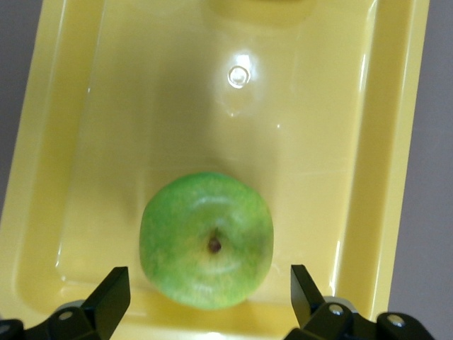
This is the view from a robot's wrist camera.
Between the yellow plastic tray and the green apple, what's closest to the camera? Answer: Pretty sure it's the green apple.
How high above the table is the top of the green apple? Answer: Its top is 74 mm up.
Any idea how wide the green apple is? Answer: It measures about 71 mm.
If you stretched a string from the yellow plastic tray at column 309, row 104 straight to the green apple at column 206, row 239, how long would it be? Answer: About 142 mm, straight-line.
